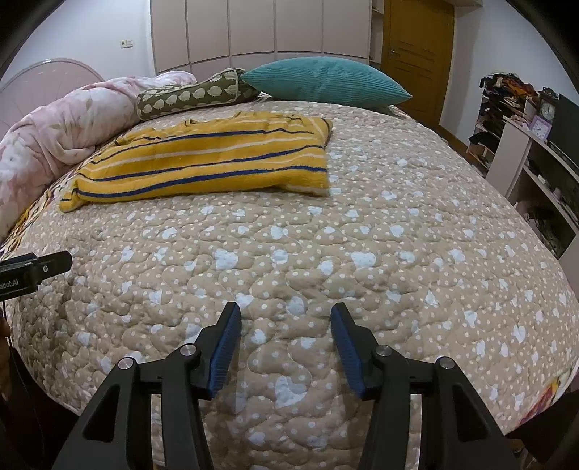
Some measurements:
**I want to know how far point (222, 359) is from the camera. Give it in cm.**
8 cm

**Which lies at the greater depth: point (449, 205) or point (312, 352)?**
Point (449, 205)

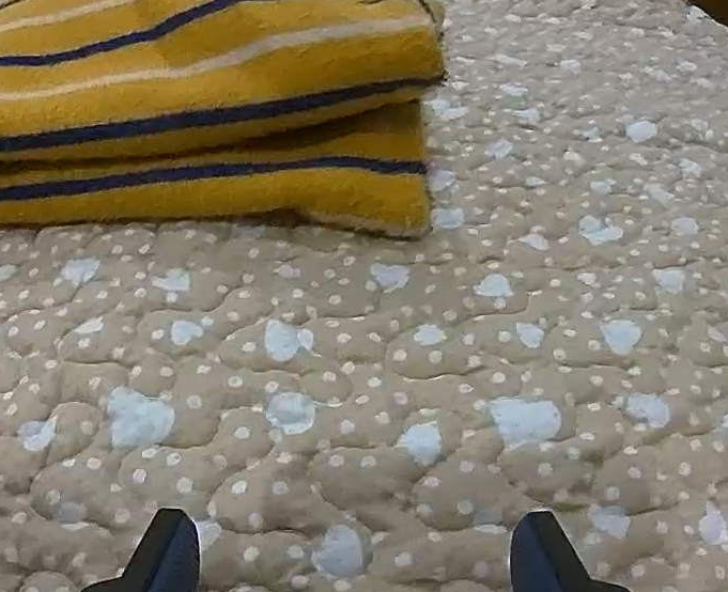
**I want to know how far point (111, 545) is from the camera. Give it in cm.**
14 cm

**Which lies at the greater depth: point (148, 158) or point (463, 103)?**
Point (463, 103)

